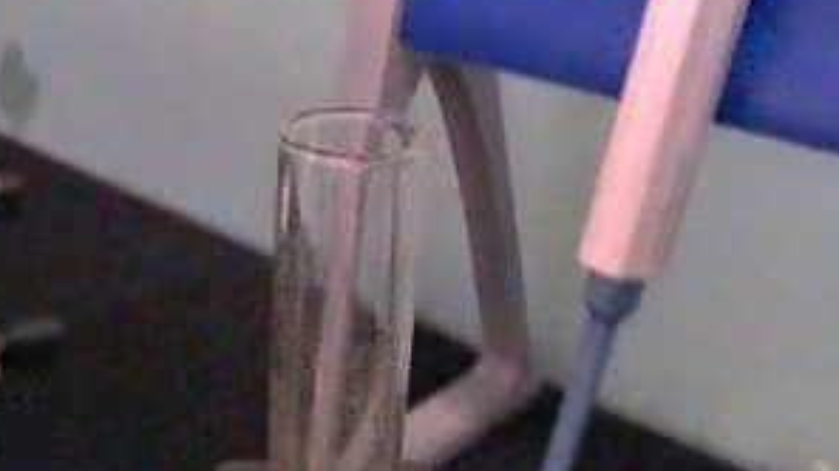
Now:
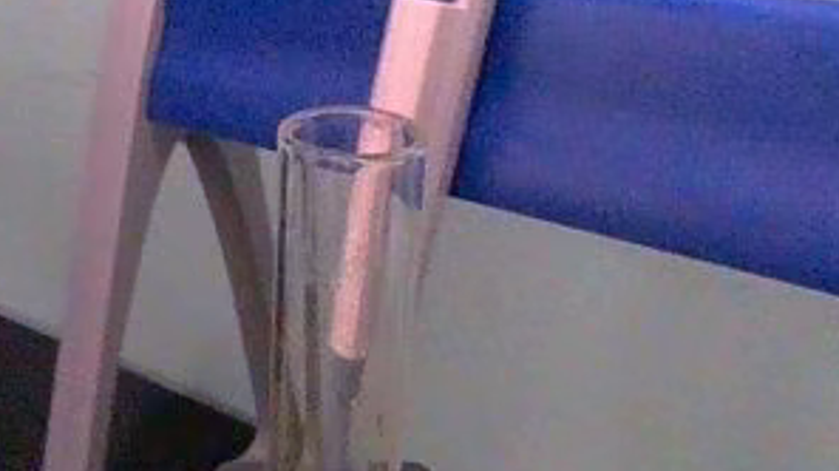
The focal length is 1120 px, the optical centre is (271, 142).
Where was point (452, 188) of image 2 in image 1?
[717, 115]
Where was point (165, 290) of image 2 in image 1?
hidden
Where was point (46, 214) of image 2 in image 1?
[272, 139]
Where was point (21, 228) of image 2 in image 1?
[247, 152]
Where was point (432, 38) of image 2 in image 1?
out of view
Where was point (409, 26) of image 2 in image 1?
out of view
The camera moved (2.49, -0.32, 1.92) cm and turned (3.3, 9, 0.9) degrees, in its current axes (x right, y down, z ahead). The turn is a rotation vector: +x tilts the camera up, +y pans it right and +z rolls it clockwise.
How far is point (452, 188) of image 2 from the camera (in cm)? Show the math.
Same point in image 1: (717, 115)
Lens distortion: small
With the camera's turn undone = (717, 115) rotated by (-3.3, -9, -0.9) degrees = (524, 174)
Parallax in x = 524 - 452 = 72 px
Pixels from centre = 524 - 271 = 253 px
Depth = (focal length * move right - pixels from centre * move ahead) / parallax = (1120 * 2.49 - 253 * 1.92) / 72 = (2788.8 - 485.76) / 72 = 2303.04 / 72 = 32.0 cm
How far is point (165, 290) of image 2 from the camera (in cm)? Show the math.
Same point in image 1: hidden, so can't triangulate
Depth by eye: about 59.8 cm
